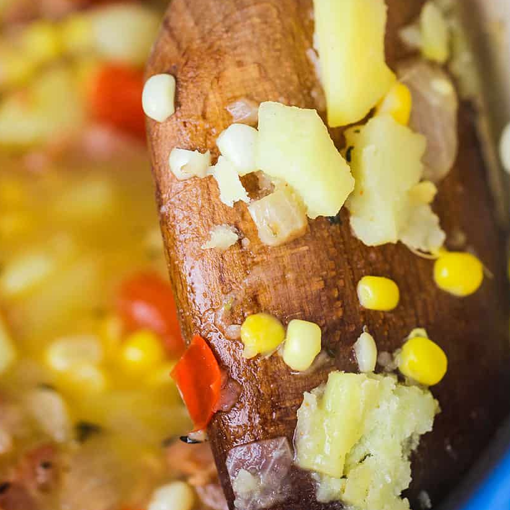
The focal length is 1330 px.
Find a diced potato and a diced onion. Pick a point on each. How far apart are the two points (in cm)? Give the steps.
Diced potato: pixel (350, 47), depth: about 22.2 cm
Diced onion: pixel (433, 115), depth: about 23.4 cm
Offset in the image plane: about 1.9 cm
Depth offset = 23.4 - 22.2 = 1.2 cm
Straight-line distance = sqrt(offset in the image plane^2 + depth offset^2) = sqrt(1.9^2 + 1.2^2) = 2.2 cm
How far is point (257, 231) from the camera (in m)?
0.220
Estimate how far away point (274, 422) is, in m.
0.218
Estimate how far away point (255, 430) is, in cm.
21.8
